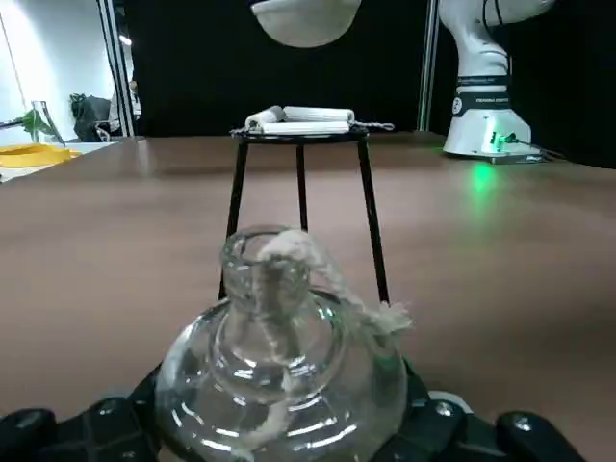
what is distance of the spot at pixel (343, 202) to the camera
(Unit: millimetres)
541
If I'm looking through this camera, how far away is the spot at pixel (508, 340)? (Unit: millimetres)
235
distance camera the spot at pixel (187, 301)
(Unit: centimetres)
28.3
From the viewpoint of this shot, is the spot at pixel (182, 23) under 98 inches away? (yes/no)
Yes.
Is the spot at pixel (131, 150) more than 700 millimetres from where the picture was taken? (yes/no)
Yes.
